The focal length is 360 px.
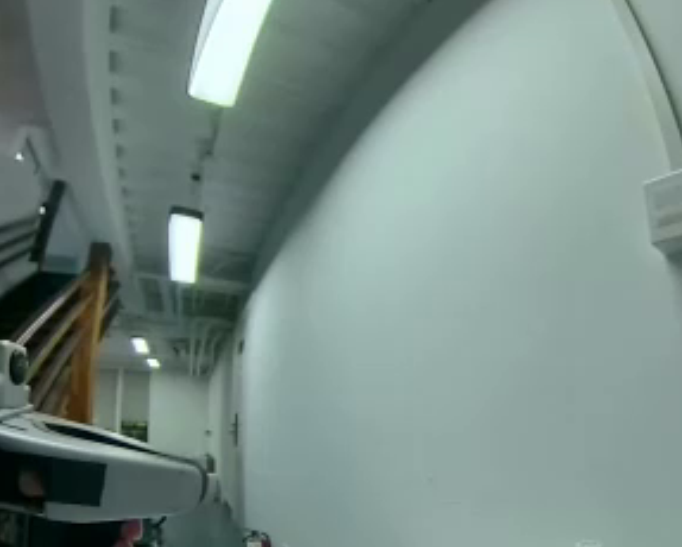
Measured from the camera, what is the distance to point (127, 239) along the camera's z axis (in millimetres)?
3262

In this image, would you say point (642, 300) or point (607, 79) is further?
point (607, 79)

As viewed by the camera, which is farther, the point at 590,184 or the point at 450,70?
the point at 450,70

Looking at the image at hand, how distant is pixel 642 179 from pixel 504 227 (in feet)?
0.856

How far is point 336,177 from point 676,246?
1524 millimetres

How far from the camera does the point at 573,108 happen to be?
553mm

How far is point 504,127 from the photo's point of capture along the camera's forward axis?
0.715 metres

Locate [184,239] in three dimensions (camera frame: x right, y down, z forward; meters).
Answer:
(-1.093, -0.273, 2.669)

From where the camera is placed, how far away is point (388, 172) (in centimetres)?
119.6

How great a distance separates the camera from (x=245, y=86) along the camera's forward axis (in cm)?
192.7

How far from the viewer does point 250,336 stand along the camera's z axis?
10.451 ft

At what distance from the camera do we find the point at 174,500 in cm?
15.4

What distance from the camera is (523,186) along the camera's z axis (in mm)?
617

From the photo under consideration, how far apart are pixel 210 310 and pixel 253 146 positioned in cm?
271.0

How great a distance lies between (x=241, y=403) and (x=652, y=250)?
332.8 centimetres

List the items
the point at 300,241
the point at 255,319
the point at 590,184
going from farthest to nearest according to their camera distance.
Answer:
the point at 255,319 > the point at 300,241 > the point at 590,184

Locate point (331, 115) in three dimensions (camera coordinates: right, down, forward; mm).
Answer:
(-74, -855, 2061)

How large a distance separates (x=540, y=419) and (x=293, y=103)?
199.7 cm

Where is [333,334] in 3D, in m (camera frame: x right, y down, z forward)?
(-0.029, 0.213, 1.316)

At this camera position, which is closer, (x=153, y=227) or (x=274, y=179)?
(x=274, y=179)

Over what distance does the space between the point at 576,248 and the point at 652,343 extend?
0.191 metres

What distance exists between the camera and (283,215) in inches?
109.38

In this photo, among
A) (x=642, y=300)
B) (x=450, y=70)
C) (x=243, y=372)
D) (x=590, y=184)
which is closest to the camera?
(x=642, y=300)
